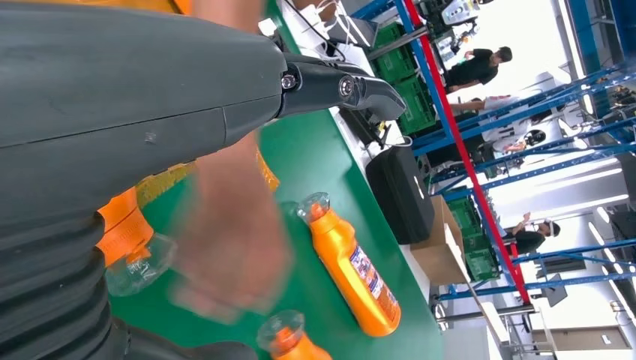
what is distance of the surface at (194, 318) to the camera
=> 14.4 in
